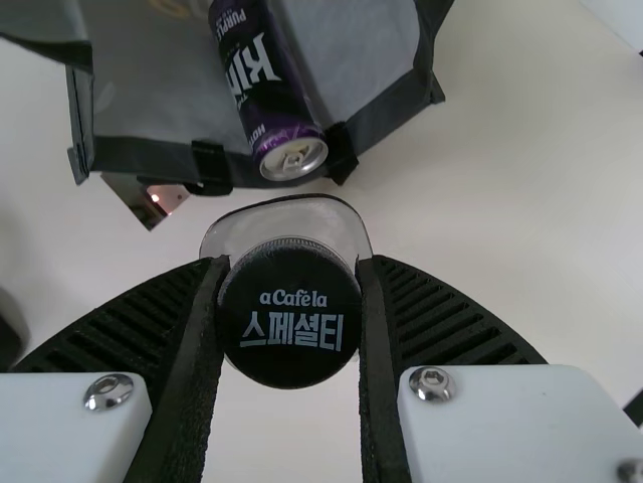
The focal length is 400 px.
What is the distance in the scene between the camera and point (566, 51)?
0.363 m

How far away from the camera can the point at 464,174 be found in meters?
0.350

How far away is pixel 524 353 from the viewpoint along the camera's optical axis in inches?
2.98

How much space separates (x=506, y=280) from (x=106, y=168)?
0.316 metres

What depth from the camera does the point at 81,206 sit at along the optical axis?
34.8 centimetres

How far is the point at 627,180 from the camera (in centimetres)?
34.9

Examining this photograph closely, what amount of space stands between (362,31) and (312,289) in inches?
10.14

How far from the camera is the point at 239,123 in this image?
0.307 metres

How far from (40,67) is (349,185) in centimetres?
30.7

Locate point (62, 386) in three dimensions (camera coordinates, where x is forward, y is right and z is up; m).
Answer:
(0.063, -0.042, -0.024)

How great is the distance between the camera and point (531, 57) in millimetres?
363

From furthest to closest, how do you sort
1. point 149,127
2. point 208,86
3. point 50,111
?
point 50,111 → point 208,86 → point 149,127

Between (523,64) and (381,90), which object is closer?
(381,90)

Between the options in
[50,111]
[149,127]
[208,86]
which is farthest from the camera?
[50,111]

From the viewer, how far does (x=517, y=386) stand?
0.207ft

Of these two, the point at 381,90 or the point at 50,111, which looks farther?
the point at 50,111

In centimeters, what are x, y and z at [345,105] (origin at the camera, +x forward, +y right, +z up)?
(30.4, 1.8, 10.4)

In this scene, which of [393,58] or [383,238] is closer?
[393,58]

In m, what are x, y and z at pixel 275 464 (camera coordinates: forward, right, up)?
(0.321, -0.038, -0.183)

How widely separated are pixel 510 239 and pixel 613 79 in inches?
7.12

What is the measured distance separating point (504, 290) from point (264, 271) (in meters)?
0.297

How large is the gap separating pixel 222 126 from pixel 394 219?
0.161 meters

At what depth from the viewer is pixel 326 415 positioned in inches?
12.82
